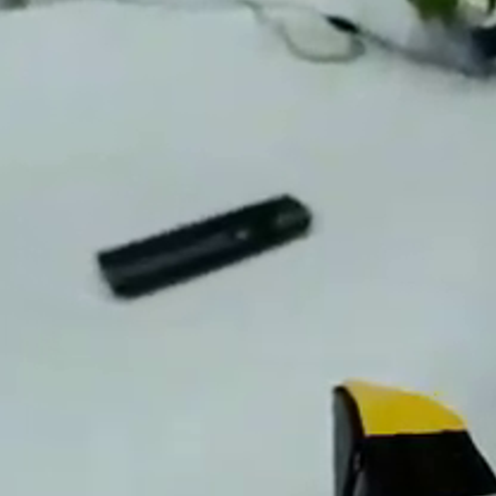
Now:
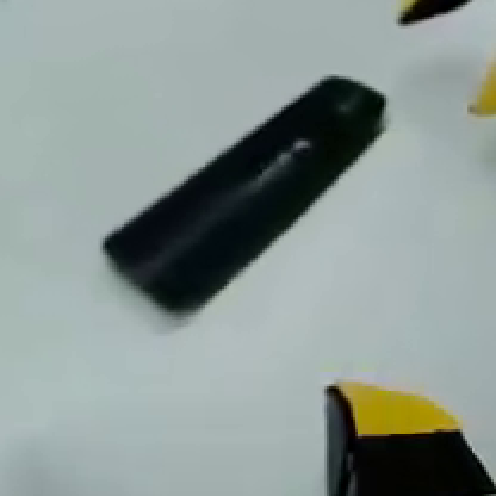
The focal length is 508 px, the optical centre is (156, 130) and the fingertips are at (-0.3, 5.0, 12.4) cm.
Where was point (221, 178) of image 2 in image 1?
[186, 236]
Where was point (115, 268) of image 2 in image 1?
[101, 275]
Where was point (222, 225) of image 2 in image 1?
[171, 268]
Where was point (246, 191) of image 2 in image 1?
[191, 250]
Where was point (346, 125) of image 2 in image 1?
[274, 232]
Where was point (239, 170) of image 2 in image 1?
[198, 234]
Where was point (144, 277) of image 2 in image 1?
[111, 277]
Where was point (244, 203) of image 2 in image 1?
[188, 258]
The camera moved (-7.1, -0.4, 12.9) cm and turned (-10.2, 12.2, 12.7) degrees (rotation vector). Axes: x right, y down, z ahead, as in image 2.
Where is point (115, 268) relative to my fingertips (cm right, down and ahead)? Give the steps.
In image 1: (101, 275)
Lens distortion: small
Corrected for the turn = (101, 275) rotated by (10.2, -12.2, -12.7) degrees = (16, 206)
Parallax in x = 16 - 115 = -99 px
Pixels from centre = 16 - 156 = -140 px
Depth = (focal length × move right - pixels from centre × move ahead) / parallax = (508 × (-7.1) - (-140) × 12.9) / (-99) = (-3606.8 - (-1806)) / (-99) = -1800.8 / (-99) = 18.2 cm
Right of the camera ≈ -1.5 cm
Down from the camera ≈ 5.1 cm
From the fingertips = (right, down, depth) - fingertips = (-1.5, 5.1, 18.2) - (-0.3, 5.0, 12.4) = (-1.2, 0.1, 5.8) cm
Would closing now pinch that exact spot? no
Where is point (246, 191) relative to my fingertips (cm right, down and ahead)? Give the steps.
In image 1: (191, 250)
Lens distortion: small
Corrected for the turn = (191, 250) rotated by (10.2, -12.2, -12.7) degrees = (99, 160)
Parallax in x = 99 - 246 = -147 px
Pixels from centre = 99 - 156 = -57 px
Depth = (focal length × move right - pixels from centre × move ahead) / parallax = (508 × (-7.1) - (-57) × 12.9) / (-147) = (-3606.8 - (-735.3)) / (-147) = -2871.5 / (-147) = 19.5 cm
Right of the camera = (x - centre x) × depth / focal length = (246 - 156) × 19.5 / 508 = 3.5 cm
Down from the camera = (y - centre y) × depth / focal length = (191 - 130) × 19.5 / 508 = 2.3 cm
From the fingertips = (right, down, depth) - fingertips = (3.5, 2.3, 19.5) - (-0.3, 5.0, 12.4) = (3.8, -2.7, 7.1) cm
Would closing now pinch that exact spot? no
